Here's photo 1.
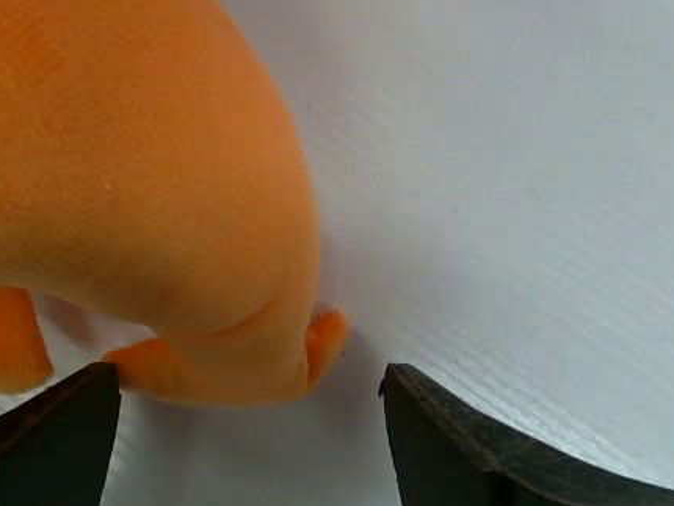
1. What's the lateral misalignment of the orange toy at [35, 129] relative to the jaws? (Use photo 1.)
Estimate: 3cm to the left.
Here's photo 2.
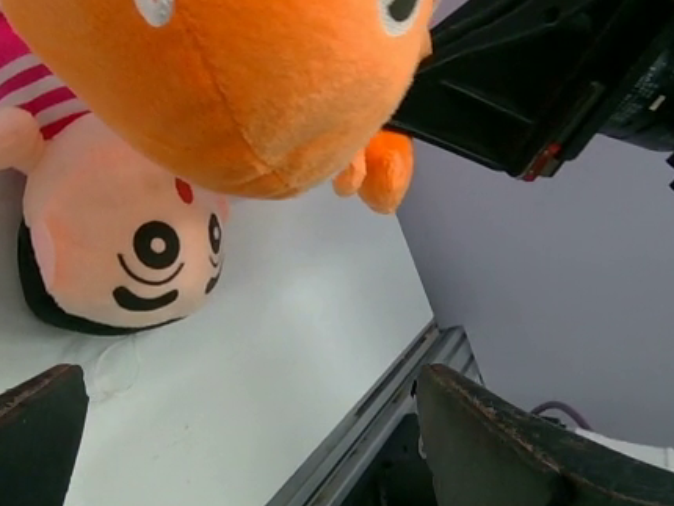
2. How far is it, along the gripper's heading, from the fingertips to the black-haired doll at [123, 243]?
10cm or so.
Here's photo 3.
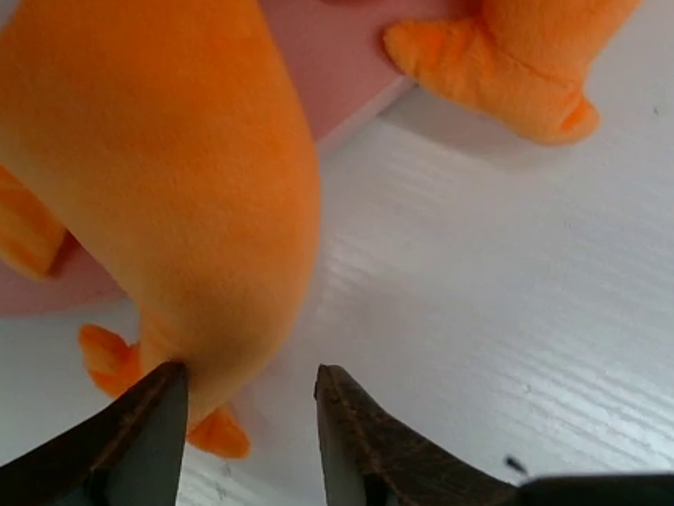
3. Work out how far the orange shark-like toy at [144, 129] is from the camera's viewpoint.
12cm or so.
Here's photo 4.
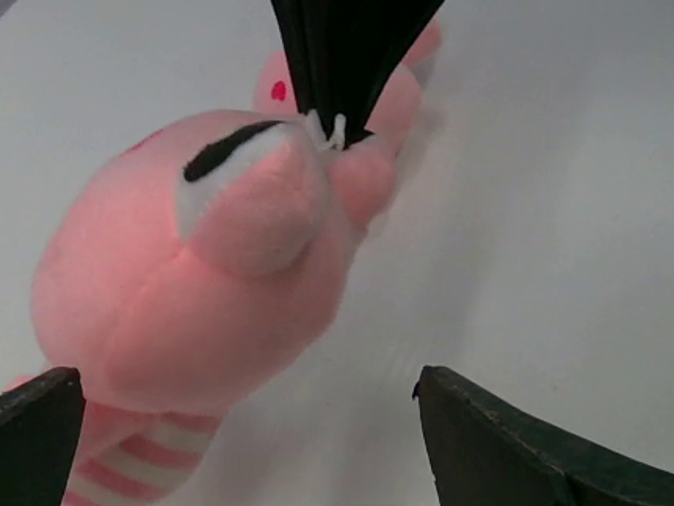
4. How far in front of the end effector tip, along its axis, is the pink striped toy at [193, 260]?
Around 2cm forward.
